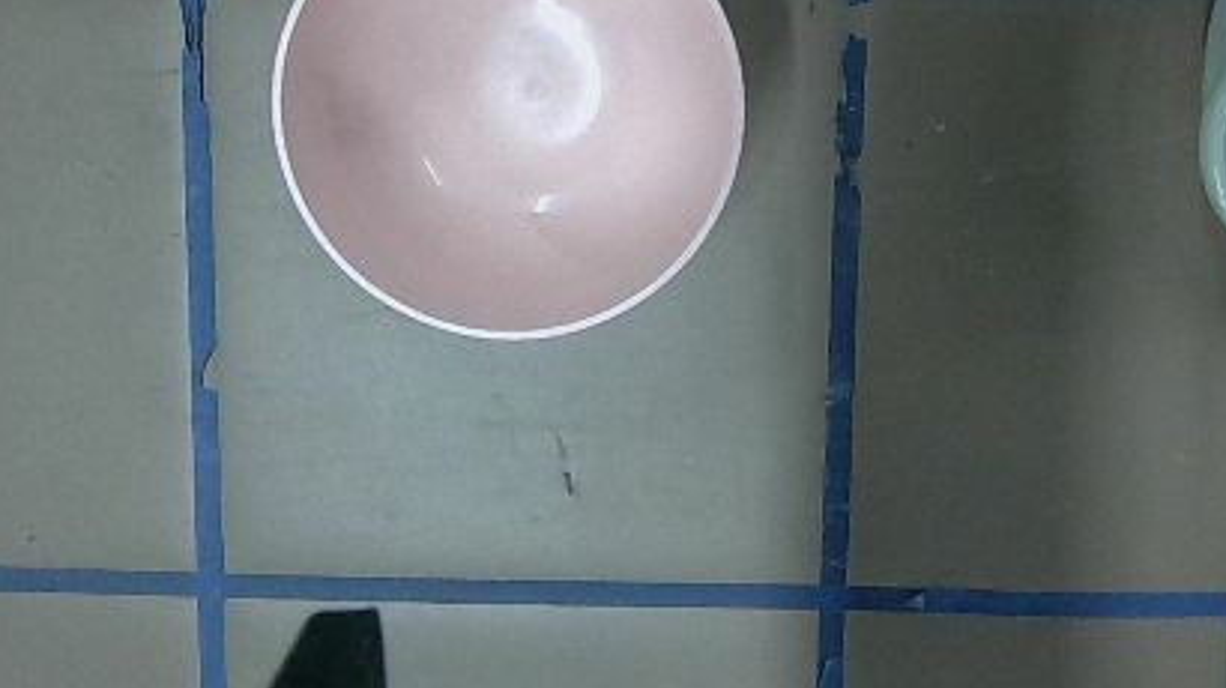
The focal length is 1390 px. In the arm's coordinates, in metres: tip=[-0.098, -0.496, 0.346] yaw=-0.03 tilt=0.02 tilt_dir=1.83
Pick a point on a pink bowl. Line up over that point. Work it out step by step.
Pink bowl: at (506, 94)
Going straight down, the gripper lands at: (736, 206)
Offset right in the image ≈ -0.081 m
Offset up in the image ≈ 0.044 m
Image right, in the arm's axes = (cos(yaw), sin(yaw)) = (cos(-0.03), sin(-0.03)) = (1.000, -0.030)
Image up, in the arm's axes = (-sin(yaw), cos(yaw)) = (0.030, 1.000)
Move = offset right × image right + offset up × image up = -0.081 × (1.000, -0.030) + 0.044 × (0.030, 1.000) = (-0.080, 0.046) m
Goal = tip + move = (-0.098, -0.496) + (-0.080, 0.046) = (-0.178, -0.450) m
Length of the move = √((-0.080)² + 0.046²) = 0.092 m
Already lined up (within 0.02 m)? 0.092 ≥ 0.02, so no
